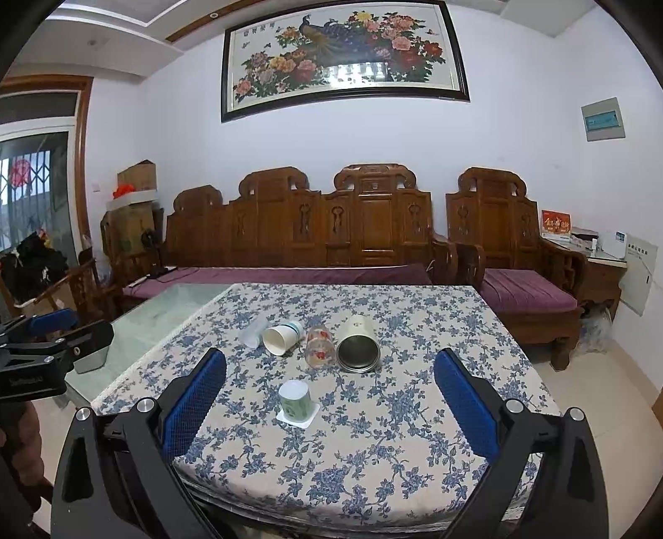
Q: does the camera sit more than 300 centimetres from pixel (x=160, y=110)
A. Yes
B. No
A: B
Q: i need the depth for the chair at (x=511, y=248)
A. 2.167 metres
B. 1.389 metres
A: B
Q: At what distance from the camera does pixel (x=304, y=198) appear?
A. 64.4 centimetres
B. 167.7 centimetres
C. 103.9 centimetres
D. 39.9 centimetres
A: B
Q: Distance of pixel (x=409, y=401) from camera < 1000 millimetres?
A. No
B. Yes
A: B
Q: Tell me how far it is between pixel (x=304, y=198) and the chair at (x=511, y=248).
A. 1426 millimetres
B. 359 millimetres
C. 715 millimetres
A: A
